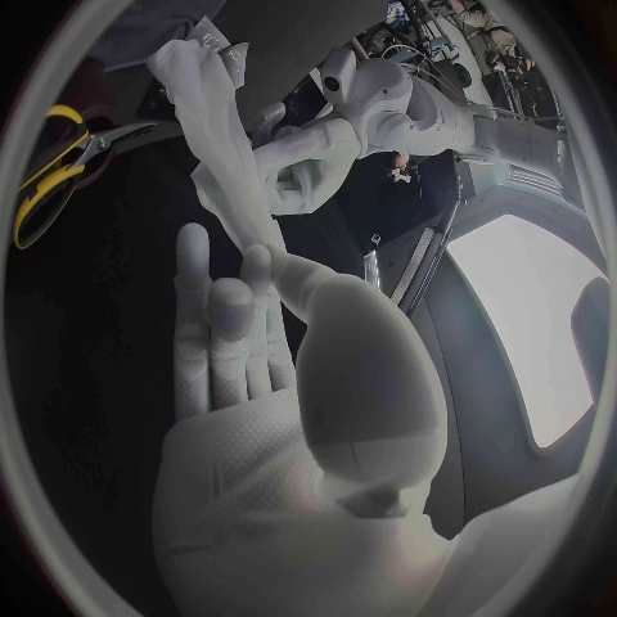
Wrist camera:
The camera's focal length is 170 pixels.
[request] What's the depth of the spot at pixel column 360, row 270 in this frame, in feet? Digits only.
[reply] 6.7
